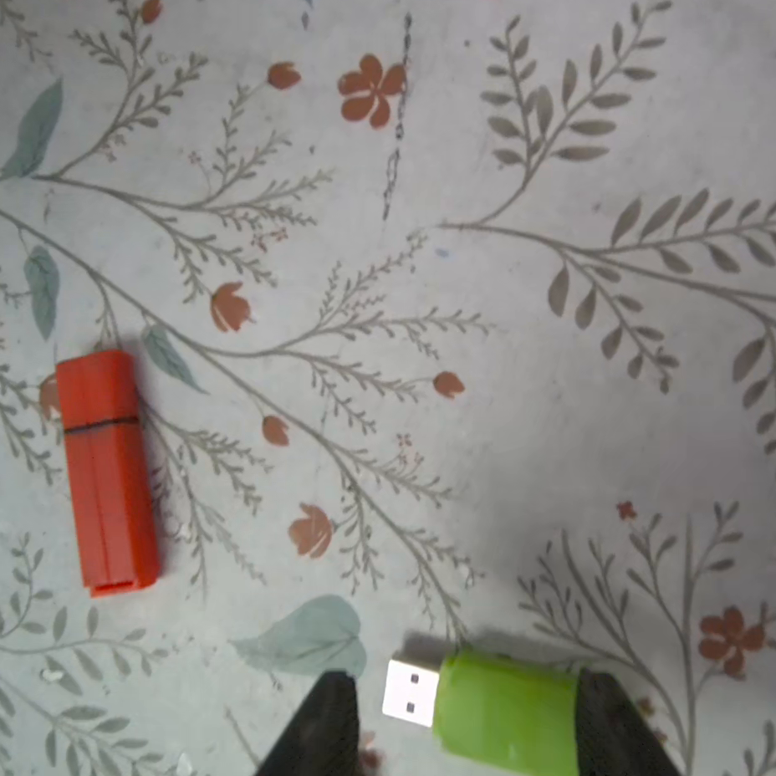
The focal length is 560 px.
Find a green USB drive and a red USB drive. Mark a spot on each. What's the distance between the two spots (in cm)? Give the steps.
Green USB drive: at (495, 718), depth ≈ 12.1 cm
Red USB drive: at (106, 472), depth ≈ 13.8 cm
Difference in the image plane ≈ 10.6 cm
Depth difference = 13.8 − 12.1 = 1.7 cm
Total distance = √(difference in the image plane² + depth difference²) = √(10.6² + 1.7²) = 10.7 cm
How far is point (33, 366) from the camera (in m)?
0.15
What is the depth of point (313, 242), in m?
0.14
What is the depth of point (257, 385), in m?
0.14
